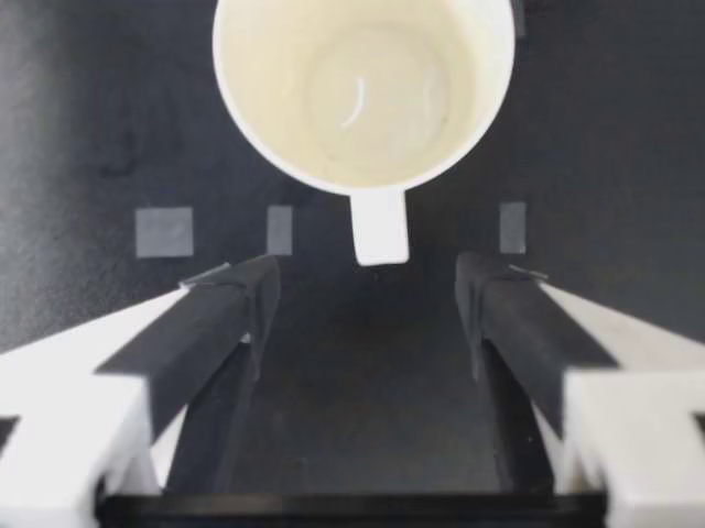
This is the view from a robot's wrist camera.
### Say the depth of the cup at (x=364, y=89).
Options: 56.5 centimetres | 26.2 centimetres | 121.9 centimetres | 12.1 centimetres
26.2 centimetres

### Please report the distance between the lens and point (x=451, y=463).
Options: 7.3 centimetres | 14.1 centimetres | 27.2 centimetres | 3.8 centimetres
27.2 centimetres

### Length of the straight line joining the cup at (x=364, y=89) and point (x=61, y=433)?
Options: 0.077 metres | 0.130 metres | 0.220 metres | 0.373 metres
0.220 metres

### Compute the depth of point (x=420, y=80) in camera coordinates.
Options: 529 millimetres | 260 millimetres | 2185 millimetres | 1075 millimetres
260 millimetres

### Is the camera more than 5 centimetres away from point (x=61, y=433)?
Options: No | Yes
Yes

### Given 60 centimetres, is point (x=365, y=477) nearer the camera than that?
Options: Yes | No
Yes

